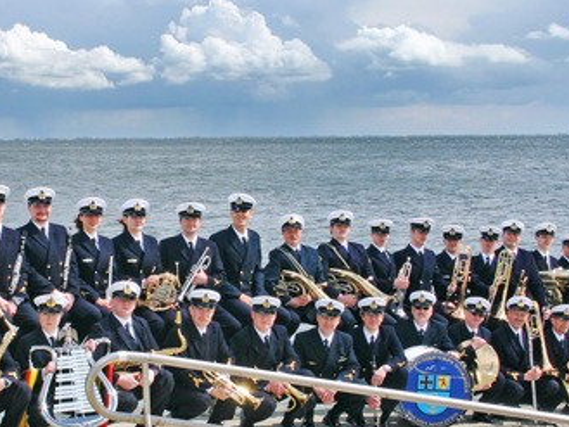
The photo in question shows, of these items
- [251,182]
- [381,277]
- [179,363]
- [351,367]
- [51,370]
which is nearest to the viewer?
[179,363]

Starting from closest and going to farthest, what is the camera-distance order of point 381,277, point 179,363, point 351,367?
point 179,363 < point 351,367 < point 381,277

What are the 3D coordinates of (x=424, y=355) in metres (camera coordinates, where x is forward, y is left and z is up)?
(10.67, -1.28, -1.30)

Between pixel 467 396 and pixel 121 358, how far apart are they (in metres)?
4.47

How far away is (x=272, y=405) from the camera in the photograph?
32.7 ft

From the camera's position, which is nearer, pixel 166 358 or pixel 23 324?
pixel 166 358

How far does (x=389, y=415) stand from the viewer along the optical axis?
11.0 metres

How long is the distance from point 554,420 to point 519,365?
4978 millimetres

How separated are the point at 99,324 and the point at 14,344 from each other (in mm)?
783

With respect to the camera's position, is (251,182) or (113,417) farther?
(251,182)

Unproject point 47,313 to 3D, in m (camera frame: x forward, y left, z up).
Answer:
(9.18, 1.93, -0.82)

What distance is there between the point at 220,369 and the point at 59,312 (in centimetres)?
265

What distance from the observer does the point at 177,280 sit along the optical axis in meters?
10.7

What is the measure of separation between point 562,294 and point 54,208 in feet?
102

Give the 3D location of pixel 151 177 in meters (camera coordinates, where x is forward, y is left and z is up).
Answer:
(74.86, 8.78, 2.40)

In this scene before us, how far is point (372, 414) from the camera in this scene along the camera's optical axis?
1158 centimetres

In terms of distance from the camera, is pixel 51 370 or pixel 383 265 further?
pixel 383 265

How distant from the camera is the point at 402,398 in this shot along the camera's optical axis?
23.5 ft

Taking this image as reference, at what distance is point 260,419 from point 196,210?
2309 millimetres

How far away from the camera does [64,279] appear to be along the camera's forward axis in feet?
33.9

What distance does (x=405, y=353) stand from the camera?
1085cm

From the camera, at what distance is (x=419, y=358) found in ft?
34.9

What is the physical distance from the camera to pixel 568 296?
44.9 ft
